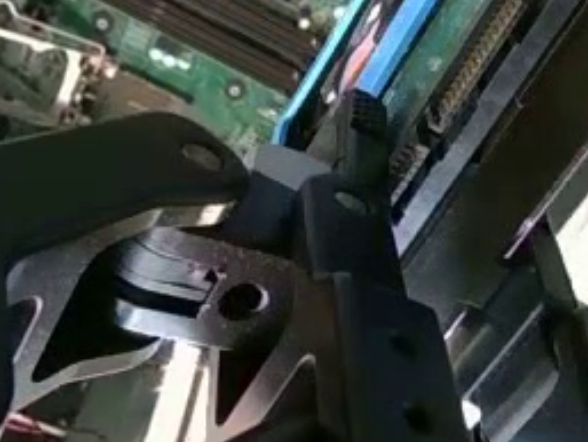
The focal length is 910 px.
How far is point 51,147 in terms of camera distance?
10.2 cm

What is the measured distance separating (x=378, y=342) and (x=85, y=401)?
15.49 inches

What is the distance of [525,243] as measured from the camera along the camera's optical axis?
0.459 ft

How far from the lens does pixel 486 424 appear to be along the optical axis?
132 millimetres

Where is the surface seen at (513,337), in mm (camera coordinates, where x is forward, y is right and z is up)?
(136, 34, -18)

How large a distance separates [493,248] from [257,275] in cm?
4.4

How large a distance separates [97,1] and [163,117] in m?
0.375

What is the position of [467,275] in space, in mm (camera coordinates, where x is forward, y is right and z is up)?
(140, 27, -9)

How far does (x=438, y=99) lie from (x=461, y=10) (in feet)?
0.054

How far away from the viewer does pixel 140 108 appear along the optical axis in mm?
498

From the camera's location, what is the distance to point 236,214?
115 mm

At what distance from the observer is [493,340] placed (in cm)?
13.9

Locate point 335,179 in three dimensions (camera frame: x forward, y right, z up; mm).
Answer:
(124, 6, 6)

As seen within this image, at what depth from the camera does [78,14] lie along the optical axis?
0.475 metres

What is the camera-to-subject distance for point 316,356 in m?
0.092

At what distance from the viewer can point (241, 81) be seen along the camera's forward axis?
0.483 metres
